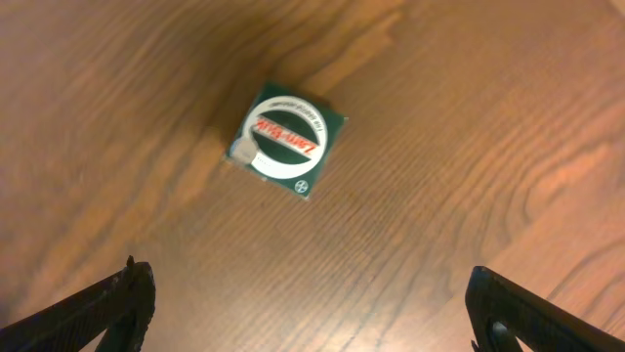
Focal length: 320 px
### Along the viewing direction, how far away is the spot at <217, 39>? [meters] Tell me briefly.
0.242 m from the camera.

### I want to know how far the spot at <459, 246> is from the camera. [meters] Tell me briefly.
About 0.240 m from the camera.

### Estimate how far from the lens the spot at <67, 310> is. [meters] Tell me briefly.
0.064 m or so.

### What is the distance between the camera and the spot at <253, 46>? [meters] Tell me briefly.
I'd say 0.244 m.

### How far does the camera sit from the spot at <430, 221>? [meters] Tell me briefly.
That's 0.240 m.

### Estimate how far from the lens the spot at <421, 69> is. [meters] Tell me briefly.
About 0.251 m from the camera.

